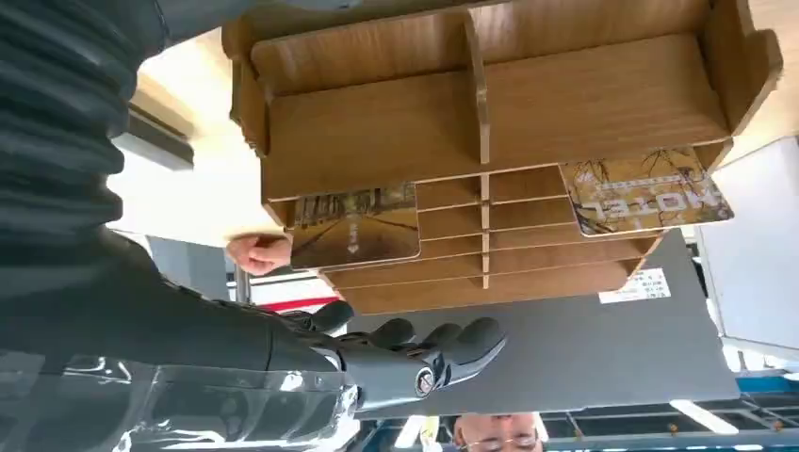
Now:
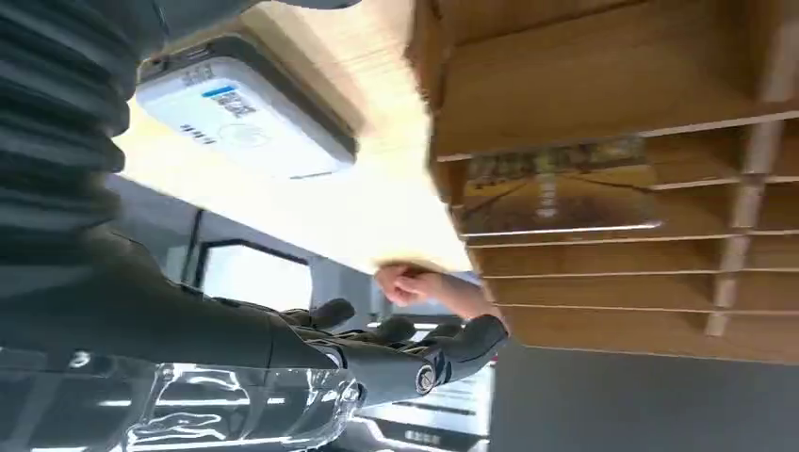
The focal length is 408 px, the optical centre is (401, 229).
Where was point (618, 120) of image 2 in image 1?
[398, 171]
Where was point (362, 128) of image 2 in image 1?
[193, 134]
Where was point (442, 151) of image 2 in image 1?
[272, 193]
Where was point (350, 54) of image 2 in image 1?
[171, 77]
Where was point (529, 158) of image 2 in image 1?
[340, 200]
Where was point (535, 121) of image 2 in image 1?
[342, 169]
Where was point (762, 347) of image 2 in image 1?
[513, 291]
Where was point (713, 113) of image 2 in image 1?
[454, 169]
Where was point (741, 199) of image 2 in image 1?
[482, 213]
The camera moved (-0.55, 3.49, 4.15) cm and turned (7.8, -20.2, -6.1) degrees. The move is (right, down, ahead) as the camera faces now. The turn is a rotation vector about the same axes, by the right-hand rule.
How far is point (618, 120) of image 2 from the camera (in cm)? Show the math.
In image 1: (398, 171)
Lens distortion: small
With the camera's turn undone = (398, 171) rotated by (-7.8, 20.2, 6.1) degrees = (551, 234)
Parallax in y = 234 − 120 = 114 px
Pixels from centre = 234 − 229 = 5 px
Depth = (focal length × move down − pixels from centre × move ahead) ÷ parallax = (408 × 3.49 − 5 × 4.15) ÷ 114 = (1423.92 − 20.75) ÷ 114 = 1403.17 ÷ 114 = 12.3 cm
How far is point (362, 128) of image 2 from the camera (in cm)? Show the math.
In image 1: (193, 134)
Lens distortion: small
With the camera's turn undone = (193, 134) rotated by (-7.8, 20.2, 6.1) degrees = (362, 186)
Parallax in y = 186 − 128 = 58 px
Pixels from centre = 186 − 229 = -43 px
Depth = (focal length × move down − pixels from centre × move ahead) ÷ parallax = (408 × 3.49 − (-43) × 4.15) ÷ 58 = (1423.92 − (-178.45)) ÷ 58 = 1602.37 ÷ 58 = 27.6 cm
